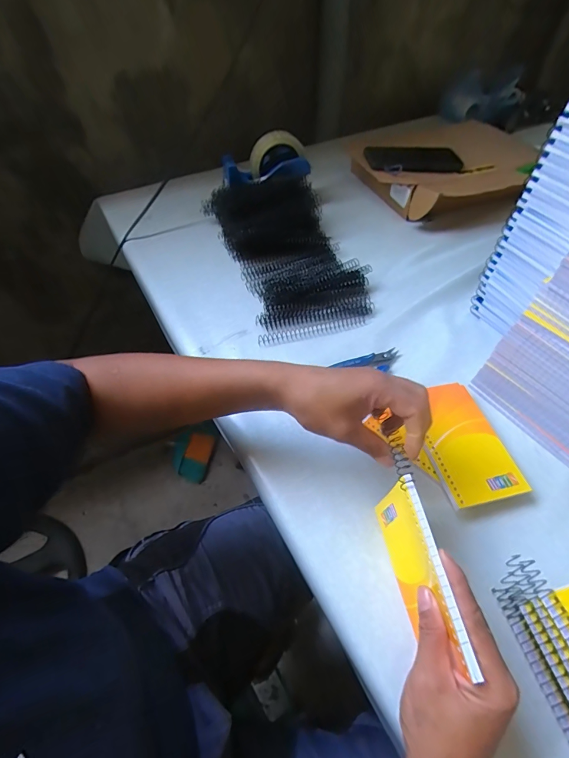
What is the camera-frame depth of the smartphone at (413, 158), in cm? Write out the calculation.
Edge pixels: (364, 158), (461, 159)
True size parallel to the image plane: about 18.0 cm
Apparent size = sqrt((461 - 364)^2 + (159 - 158)^2) = 97 px
Focal length: about 360 px
Depth = focal length * true size / apparent size = 360 * 18.0 / 97 = 66.8 cm
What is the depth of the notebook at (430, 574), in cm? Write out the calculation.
Edge pixels: (400, 476), (474, 685)
True size parallel to the image plane: about 17.3 cm
Apparent size = sqrt((474 - 400)^2 + (685 - 476)^2) = 222 px
Depth = focal length * true size / apparent size = 360 * 17.3 / 222 = 28.1 cm
